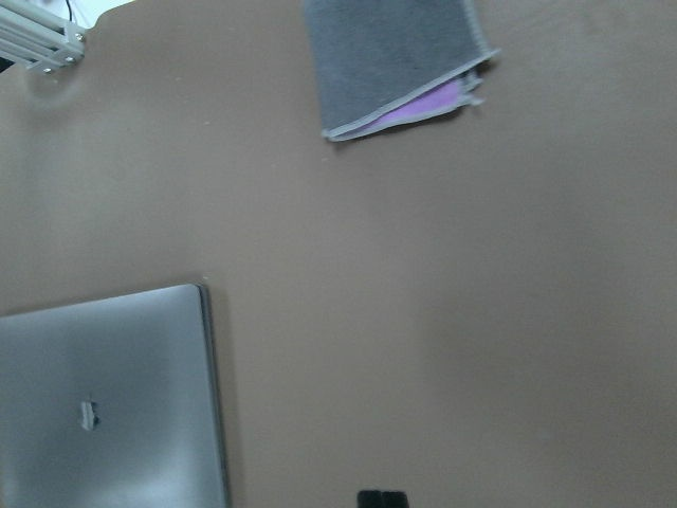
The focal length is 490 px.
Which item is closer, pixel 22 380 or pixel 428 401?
pixel 428 401

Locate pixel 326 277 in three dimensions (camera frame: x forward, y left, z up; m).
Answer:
(0.397, 0.011, -0.021)

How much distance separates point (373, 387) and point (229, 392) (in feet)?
0.444

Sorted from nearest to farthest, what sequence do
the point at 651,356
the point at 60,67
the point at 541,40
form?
1. the point at 651,356
2. the point at 541,40
3. the point at 60,67

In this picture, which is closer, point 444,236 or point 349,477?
point 444,236

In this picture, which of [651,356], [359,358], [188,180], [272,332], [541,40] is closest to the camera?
[651,356]

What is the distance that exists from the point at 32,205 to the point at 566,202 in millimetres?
538

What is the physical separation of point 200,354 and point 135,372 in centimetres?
7.9

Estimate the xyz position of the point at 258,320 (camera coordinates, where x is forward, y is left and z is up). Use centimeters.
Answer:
(42.1, 7.0, -5.8)

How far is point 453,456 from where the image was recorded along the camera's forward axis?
13.92 inches

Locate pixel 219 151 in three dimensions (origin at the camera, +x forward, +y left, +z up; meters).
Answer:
(0.441, 0.108, 0.091)

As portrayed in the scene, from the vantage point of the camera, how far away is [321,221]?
0.399m

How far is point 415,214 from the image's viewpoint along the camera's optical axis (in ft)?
1.206

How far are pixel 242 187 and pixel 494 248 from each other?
219mm

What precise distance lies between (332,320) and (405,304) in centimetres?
6.2

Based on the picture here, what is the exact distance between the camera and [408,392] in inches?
14.48

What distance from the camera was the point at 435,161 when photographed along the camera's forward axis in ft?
1.187

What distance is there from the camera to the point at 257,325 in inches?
16.60

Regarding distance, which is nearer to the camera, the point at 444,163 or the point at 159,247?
the point at 444,163

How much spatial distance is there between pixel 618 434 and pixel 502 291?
0.373 ft

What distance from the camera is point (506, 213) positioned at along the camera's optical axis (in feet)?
1.120

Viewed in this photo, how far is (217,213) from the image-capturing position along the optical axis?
44.1cm

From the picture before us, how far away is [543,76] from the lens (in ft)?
1.091
